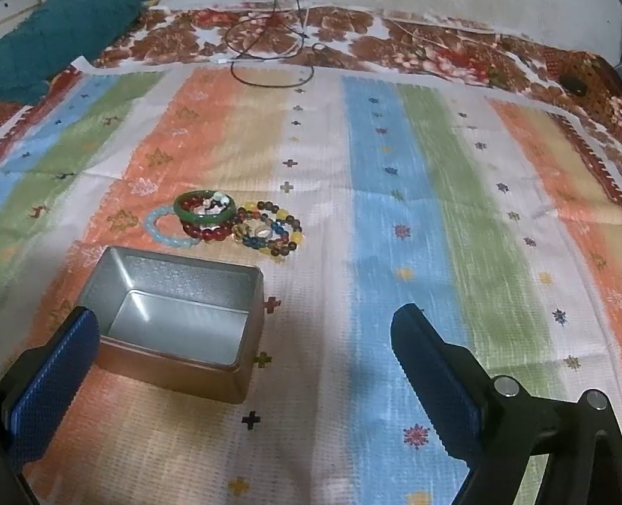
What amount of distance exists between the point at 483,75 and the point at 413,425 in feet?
2.789

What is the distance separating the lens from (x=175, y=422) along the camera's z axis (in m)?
0.254

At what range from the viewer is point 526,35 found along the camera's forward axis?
0.876 meters

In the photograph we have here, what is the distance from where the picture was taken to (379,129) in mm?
571

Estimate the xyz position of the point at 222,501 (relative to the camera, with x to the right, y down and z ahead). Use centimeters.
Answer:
(-5.3, 17.8, 21.2)

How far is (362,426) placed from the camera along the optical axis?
0.268m

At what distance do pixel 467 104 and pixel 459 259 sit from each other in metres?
0.450

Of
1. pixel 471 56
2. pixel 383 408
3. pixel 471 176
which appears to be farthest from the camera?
pixel 471 56

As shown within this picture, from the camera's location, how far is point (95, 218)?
0.387m

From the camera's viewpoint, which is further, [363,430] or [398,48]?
[398,48]

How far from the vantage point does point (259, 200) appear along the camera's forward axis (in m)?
0.430

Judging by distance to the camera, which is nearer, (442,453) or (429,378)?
(429,378)

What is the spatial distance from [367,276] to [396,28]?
804 millimetres

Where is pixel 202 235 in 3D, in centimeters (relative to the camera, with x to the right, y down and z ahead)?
(-11.8, -1.8, 39.0)

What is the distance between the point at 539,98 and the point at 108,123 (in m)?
0.988

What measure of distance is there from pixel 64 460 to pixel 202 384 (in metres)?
0.134

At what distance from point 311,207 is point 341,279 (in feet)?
0.353

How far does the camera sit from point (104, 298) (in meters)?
0.284

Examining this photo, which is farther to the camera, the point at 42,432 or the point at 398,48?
the point at 398,48

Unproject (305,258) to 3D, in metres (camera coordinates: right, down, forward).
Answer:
(-0.006, 0.006, 0.384)

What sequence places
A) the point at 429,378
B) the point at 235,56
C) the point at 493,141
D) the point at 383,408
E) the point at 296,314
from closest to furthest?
the point at 429,378 < the point at 383,408 < the point at 296,314 < the point at 493,141 < the point at 235,56

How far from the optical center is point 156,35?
0.813 m

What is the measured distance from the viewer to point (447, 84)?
745 millimetres
